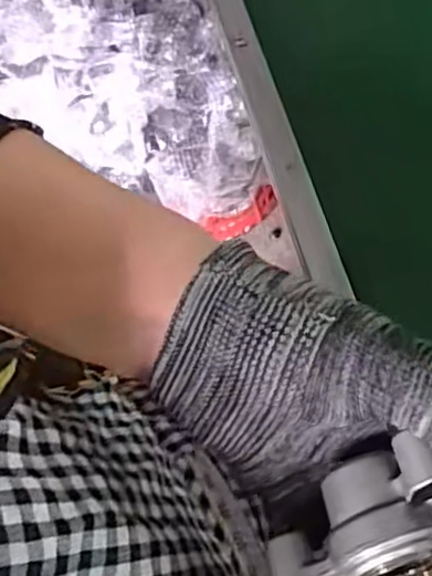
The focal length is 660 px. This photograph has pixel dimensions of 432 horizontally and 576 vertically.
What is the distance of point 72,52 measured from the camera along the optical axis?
2.209 feet

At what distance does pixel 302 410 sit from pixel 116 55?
57.7cm

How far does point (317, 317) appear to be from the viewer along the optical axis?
0.194m

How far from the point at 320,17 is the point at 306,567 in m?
0.412

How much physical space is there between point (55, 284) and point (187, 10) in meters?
0.555

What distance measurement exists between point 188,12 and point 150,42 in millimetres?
57

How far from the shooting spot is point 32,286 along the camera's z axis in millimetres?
251

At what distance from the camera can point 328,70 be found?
0.502 metres

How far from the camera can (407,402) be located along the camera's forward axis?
0.607 ft

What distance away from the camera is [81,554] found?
0.717 feet

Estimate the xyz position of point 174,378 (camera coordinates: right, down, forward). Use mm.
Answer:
(-12, 27, 222)

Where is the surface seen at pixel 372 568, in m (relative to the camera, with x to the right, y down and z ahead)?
(0.045, 0.077, 0.199)

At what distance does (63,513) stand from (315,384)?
3.29 inches

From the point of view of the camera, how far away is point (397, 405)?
186 mm

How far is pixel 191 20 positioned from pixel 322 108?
0.956 feet

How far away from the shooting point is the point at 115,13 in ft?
2.163

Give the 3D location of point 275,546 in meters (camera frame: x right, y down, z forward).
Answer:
(0.020, 0.079, 0.226)

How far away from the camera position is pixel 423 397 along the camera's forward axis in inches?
7.21
